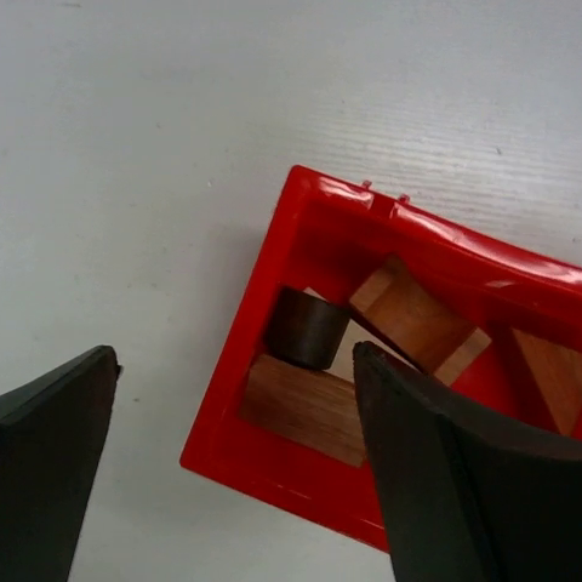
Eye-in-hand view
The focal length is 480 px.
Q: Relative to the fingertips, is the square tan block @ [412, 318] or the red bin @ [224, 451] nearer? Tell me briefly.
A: Go with the red bin.
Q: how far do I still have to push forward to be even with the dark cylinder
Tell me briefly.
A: Close to 0.047 metres.
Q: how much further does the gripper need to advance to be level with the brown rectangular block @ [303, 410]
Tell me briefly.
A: 0.014 metres from the fingertips.
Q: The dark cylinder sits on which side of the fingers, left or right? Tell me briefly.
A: Right for the dark cylinder.
